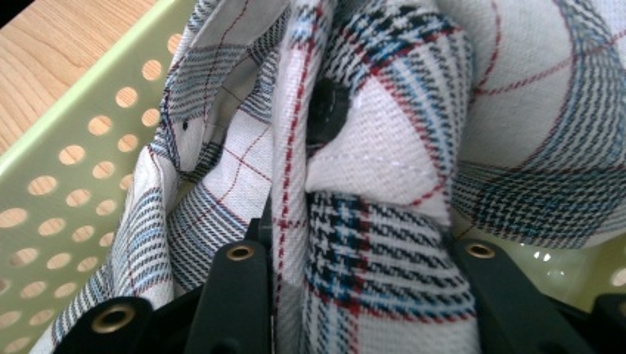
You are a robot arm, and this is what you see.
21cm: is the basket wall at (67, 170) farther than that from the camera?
No.
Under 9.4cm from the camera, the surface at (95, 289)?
No.
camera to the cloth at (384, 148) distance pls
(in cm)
5.8cm.
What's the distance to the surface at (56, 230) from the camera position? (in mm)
133mm.
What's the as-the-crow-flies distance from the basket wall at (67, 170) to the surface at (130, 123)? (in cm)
3.0cm.
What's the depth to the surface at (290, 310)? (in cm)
6.9cm.
